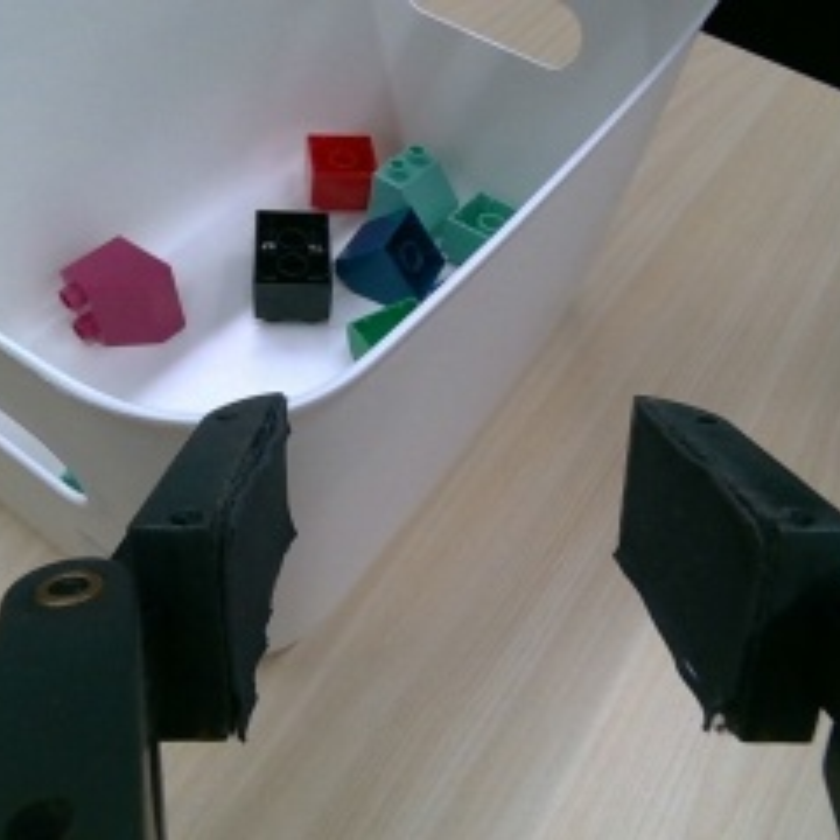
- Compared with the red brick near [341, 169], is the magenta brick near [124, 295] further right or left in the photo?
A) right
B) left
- B
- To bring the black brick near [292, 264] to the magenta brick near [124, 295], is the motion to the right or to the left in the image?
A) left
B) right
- A
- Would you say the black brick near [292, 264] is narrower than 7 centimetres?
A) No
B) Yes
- B
